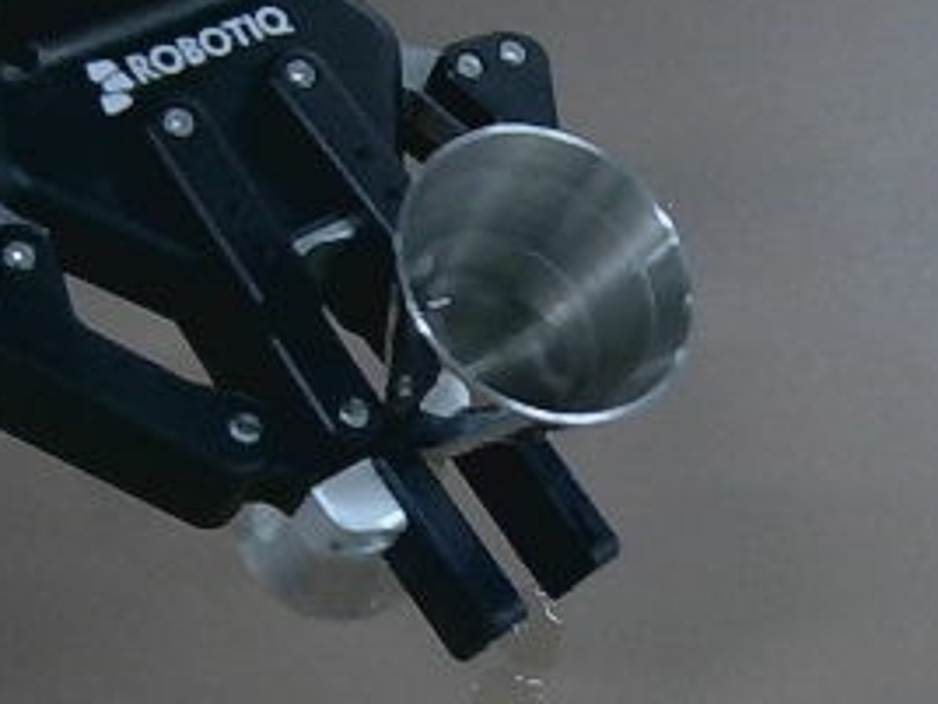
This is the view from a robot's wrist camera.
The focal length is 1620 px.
teleop here, will the metal cup near (544, 274) fit between the pads at 10 centimeters open? Return a boolean.
True
Give the depth of the metal cup near (544, 274) relative to the camera. I need it in cm. No need to be exact. Tell me briefly.
27 centimeters.
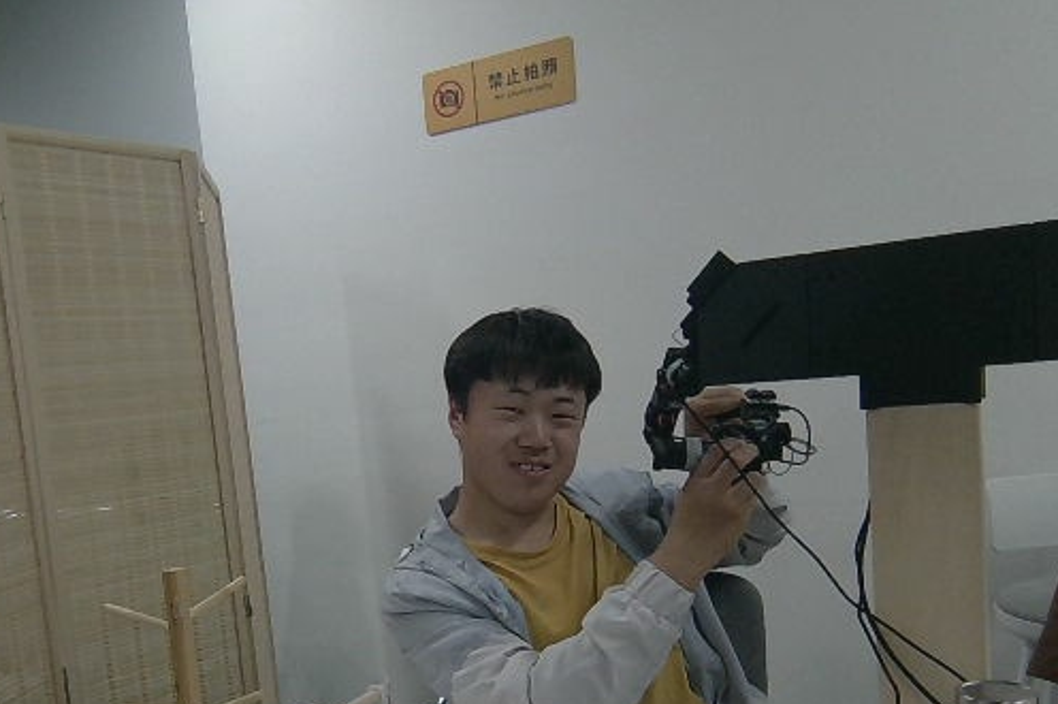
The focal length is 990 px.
teleop here, will the wall sign fit between the pads at 30 centimeters open? Return a boolean.
True
Give the depth of the wall sign relative to the camera. I need it in cm. No need to be exact. Tell me briefly.
236 centimeters.
